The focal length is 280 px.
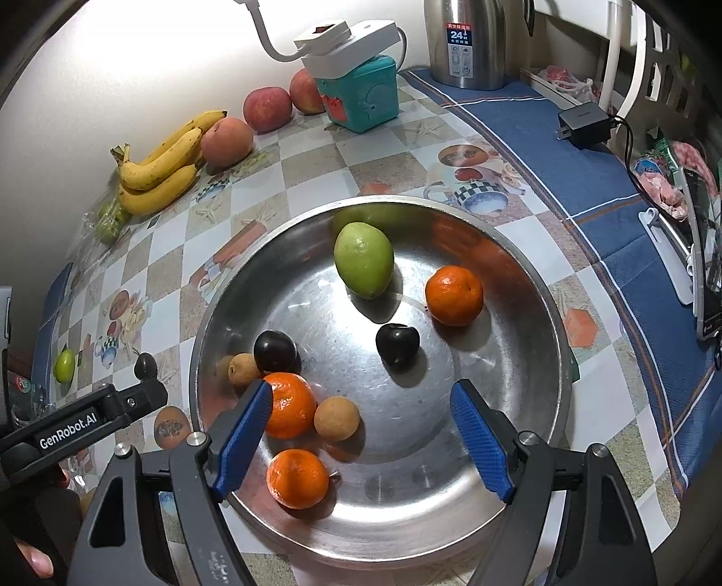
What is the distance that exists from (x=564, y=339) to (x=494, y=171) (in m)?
0.18

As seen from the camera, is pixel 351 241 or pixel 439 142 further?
pixel 439 142

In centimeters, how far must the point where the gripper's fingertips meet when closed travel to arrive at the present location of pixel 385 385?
4.3

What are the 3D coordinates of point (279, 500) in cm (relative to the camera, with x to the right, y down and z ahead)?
(-4.6, 10.8, 12.5)

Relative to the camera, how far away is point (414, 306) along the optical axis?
185 mm

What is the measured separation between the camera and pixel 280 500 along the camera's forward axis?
124mm

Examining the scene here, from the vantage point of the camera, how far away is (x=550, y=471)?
0.05 metres

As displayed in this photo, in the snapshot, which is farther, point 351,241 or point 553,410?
point 351,241

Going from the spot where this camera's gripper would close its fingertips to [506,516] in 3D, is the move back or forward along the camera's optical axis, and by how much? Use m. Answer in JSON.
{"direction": "back", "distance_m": 0.083}

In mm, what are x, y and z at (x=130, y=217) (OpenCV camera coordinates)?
(-415, -167, 353)

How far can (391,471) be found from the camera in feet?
0.48

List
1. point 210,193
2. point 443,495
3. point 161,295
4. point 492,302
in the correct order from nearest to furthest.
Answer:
1. point 443,495
2. point 492,302
3. point 161,295
4. point 210,193

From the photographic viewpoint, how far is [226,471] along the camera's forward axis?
0.06m

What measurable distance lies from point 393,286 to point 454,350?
6.2 centimetres

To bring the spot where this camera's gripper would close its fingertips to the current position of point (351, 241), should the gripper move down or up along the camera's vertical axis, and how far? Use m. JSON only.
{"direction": "up", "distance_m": 0.080}

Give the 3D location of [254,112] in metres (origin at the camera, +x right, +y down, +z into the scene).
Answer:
(-0.148, -0.279, 0.297)

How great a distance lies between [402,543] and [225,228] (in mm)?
307

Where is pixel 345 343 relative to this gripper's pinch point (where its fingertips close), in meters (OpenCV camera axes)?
(-0.010, -0.014, 0.055)

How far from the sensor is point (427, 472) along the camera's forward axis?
0.14 metres

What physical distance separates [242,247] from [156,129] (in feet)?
1.19

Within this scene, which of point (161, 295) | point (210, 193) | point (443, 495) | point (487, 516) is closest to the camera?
point (487, 516)

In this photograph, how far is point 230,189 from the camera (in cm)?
28.6

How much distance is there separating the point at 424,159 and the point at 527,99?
0.27 meters

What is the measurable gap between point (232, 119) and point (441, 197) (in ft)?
0.95

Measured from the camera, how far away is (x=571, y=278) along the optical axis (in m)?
0.17

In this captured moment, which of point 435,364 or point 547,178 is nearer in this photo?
point 435,364

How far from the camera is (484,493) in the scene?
0.12 m
